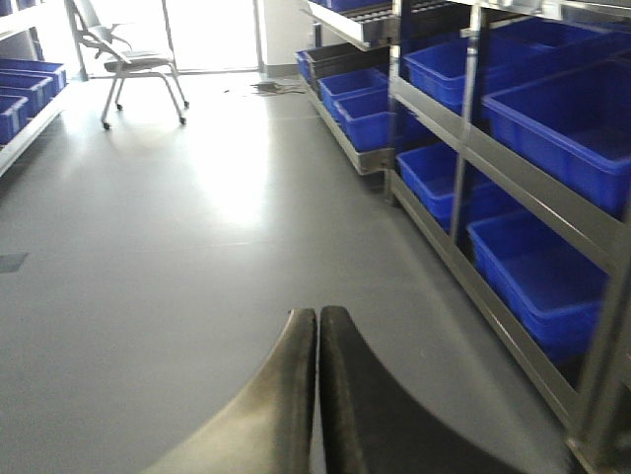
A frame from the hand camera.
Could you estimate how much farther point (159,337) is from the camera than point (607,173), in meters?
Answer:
I'd say 0.70 m.
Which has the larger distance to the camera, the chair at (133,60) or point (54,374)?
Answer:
The chair at (133,60) is further.
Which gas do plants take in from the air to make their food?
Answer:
Carbon dioxide
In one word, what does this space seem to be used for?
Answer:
Storage
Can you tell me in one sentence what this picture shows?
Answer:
A gripper points down a smooth grey floor between metal shelves holding blue bins, with a chair near a bright doorway or window at the far end.
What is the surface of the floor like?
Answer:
It is smooth, plain grey and slightly shiny, with light reflecting off it.
